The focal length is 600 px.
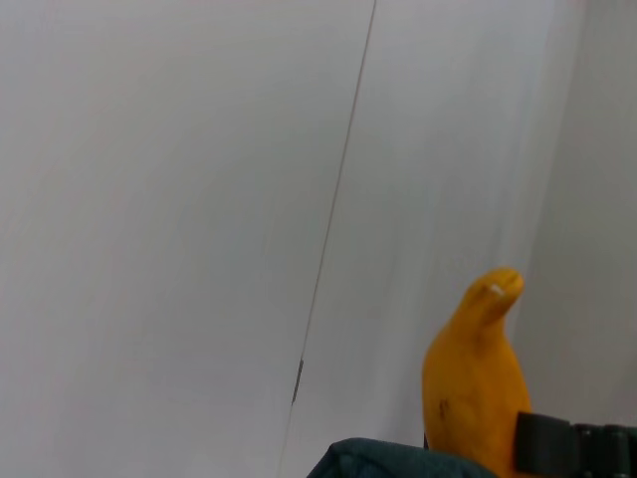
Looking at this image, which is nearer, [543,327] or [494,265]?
[494,265]

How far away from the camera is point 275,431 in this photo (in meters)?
0.579

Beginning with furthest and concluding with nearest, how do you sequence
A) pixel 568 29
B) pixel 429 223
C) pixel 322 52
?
pixel 568 29 > pixel 429 223 > pixel 322 52

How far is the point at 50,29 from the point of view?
307 millimetres

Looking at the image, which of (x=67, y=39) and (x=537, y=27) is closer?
(x=67, y=39)

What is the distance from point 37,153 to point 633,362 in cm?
149.3

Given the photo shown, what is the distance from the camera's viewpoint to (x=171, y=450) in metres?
0.451

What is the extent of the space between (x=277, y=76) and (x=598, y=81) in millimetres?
1349

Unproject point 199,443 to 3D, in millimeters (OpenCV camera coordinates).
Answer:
(-88, 158, 479)

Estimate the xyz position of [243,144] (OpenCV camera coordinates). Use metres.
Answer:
(-0.051, -0.073, 0.455)

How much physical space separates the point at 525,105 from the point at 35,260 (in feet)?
3.457

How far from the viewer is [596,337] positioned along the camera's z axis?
149.6 centimetres

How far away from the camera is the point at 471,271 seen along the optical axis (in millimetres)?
1063

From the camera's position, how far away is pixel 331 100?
55.2cm

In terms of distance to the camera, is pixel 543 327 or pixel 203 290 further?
pixel 543 327

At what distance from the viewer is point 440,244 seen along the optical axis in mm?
888

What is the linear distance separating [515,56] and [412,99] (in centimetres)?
43.7

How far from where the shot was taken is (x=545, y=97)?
133.1 cm

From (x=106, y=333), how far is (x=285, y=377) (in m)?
0.234

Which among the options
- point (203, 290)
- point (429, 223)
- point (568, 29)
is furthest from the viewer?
point (568, 29)

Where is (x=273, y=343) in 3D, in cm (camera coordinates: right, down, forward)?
(-3.5, 9.1, 54.4)

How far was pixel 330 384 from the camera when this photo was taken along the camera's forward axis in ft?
2.175

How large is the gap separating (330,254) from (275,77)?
198mm
